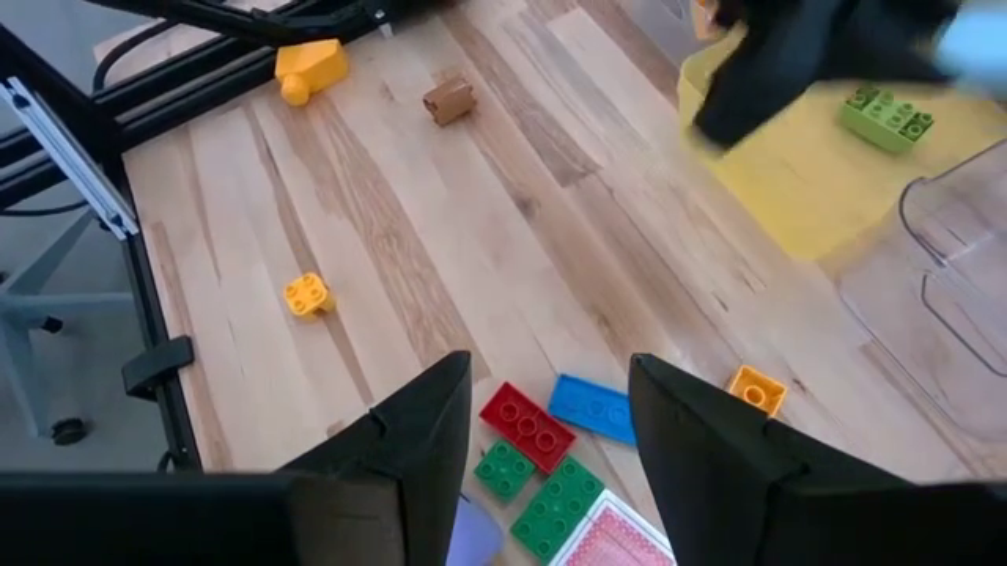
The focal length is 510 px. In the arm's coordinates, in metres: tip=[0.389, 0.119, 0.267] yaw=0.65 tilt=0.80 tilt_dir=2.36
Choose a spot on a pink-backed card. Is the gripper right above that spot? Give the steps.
Pink-backed card: at (614, 541)
Going straight down, the gripper lands at: (575, 470)
Gap right in the picture ≈ 0.022 m
Gap up in the picture ≈ -0.042 m
Picture right, in the arm's axes = (cos(yaw), sin(yaw)) = (cos(0.65), sin(0.65)) = (0.796, 0.605)
Picture up, in the arm's axes = (-sin(yaw), cos(yaw)) = (-0.605, 0.796)
Move = gap right × picture right + gap up × picture up = 0.022 × (0.796, 0.605) + (-0.042) × (-0.605, 0.796) = (0.043, -0.020) m
New position = tip + move = (0.389, 0.119) + (0.043, -0.020) = (0.432, 0.099) m
Length of the move = √(0.043² + (-0.020)²) = 0.047 m
Lined up (within 0.02 m)? 0.047 ≥ 0.02, so no
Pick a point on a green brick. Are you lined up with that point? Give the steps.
Green brick: at (560, 503)
Going straight down, the gripper lands at: (575, 470)
Gap right in the picture ≈ -0.011 m
Gap up in the picture ≈ -0.021 m
Picture right, in the arm's axes = (cos(yaw), sin(yaw)) = (cos(0.65), sin(0.65)) = (0.796, 0.605)
Picture up, in the arm's axes = (-sin(yaw), cos(yaw)) = (-0.605, 0.796)
Move = gap right × picture right + gap up × picture up = -0.011 × (0.796, 0.605) + (-0.021) × (-0.605, 0.796) = (0.004, -0.023) m
New position = tip + move = (0.389, 0.119) + (0.004, -0.023) = (0.393, 0.096) m
Length of the move = √(0.004² + (-0.023)²) = 0.023 m
Lined up (within 0.02 m)? 0.023 ≥ 0.02, so no
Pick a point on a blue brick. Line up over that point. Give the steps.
Blue brick: at (589, 406)
Going straight down, the gripper lands at: (575, 470)
Gap right in the picture ≈ 0.012 m
Gap up in the picture ≈ 0.044 m
Picture right, in the arm's axes = (cos(yaw), sin(yaw)) = (cos(0.65), sin(0.65)) = (0.796, 0.605)
Picture up, in the arm's axes = (-sin(yaw), cos(yaw)) = (-0.605, 0.796)
Move = gap right × picture right + gap up × picture up = 0.012 × (0.796, 0.605) + 0.044 × (-0.605, 0.796) = (-0.017, 0.042) m
New position = tip + move = (0.389, 0.119) + (-0.017, 0.042) = (0.372, 0.161) m
Length of the move = √((-0.017)² + 0.042²) = 0.045 m
Already lined up (within 0.02 m)? 0.045 ≥ 0.02, so no
